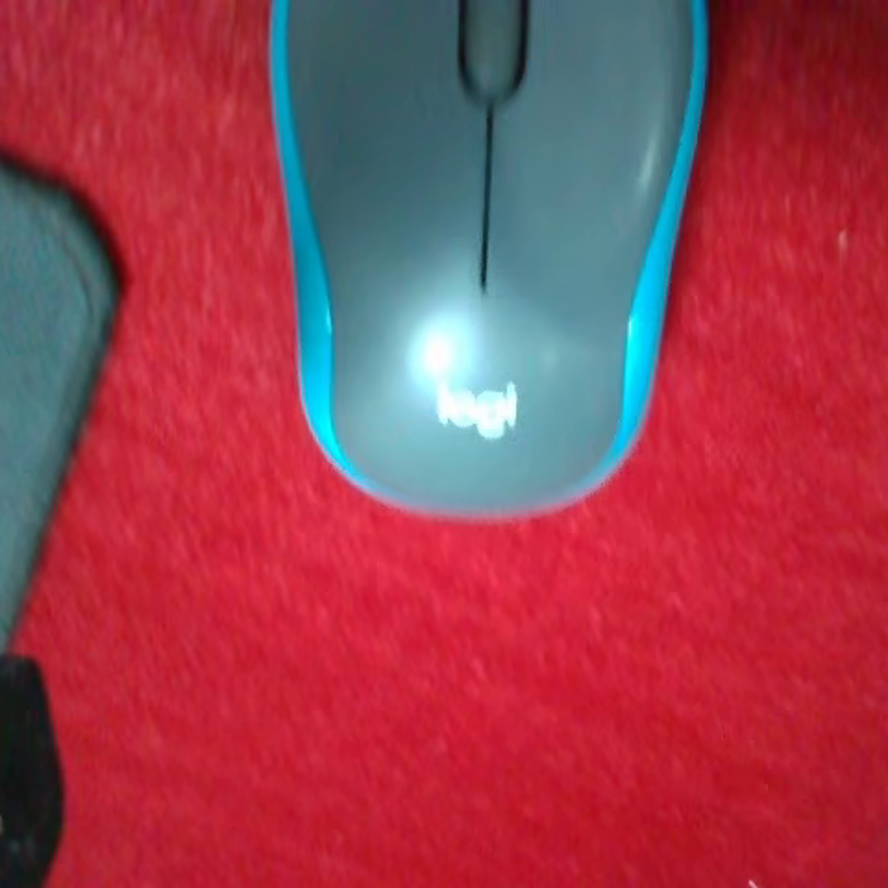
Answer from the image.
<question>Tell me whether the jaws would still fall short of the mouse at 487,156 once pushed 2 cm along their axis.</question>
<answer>yes</answer>
